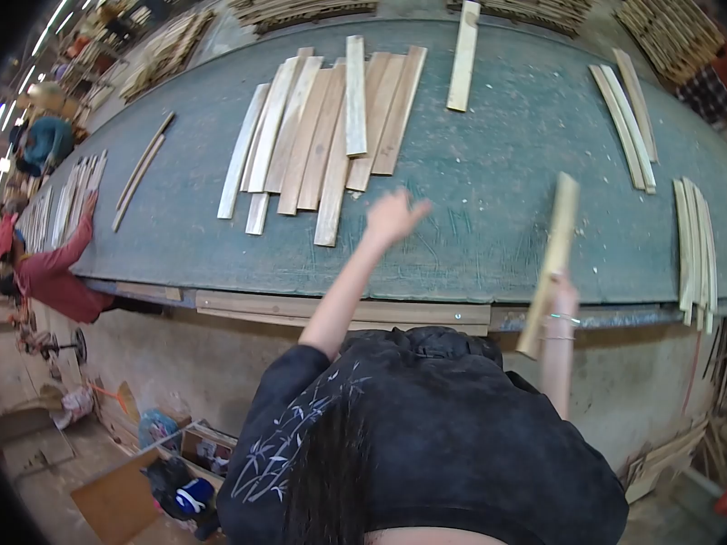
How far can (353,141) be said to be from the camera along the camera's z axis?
0.56 m

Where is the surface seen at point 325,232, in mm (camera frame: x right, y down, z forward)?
(-80, -83, 577)

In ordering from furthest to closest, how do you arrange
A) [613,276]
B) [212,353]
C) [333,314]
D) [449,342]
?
[212,353] → [613,276] → [449,342] → [333,314]

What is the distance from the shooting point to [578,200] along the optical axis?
49.3 centimetres

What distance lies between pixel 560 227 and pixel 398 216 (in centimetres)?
33.4

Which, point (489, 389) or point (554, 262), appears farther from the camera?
point (554, 262)

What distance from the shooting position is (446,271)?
1.756ft

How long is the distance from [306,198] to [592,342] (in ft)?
5.05

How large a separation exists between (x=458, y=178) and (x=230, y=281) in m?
0.56

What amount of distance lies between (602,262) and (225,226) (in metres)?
0.93

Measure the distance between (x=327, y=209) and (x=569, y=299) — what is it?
0.49 metres

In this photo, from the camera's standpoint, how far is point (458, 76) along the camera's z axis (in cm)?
53.2

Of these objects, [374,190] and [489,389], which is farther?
[374,190]

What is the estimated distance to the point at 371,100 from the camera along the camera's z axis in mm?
582

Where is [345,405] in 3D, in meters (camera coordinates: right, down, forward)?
(-0.015, 0.102, 0.197)

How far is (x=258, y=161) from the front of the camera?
2.030ft

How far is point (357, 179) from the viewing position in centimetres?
58.4

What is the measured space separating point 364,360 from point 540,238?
486 millimetres

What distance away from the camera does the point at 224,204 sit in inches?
25.38

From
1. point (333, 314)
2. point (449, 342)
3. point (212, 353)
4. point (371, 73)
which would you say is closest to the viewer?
point (333, 314)

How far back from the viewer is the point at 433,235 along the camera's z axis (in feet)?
1.83

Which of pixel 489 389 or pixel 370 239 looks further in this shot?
pixel 370 239

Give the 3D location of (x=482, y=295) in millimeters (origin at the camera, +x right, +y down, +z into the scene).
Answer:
(228, 43, 500)
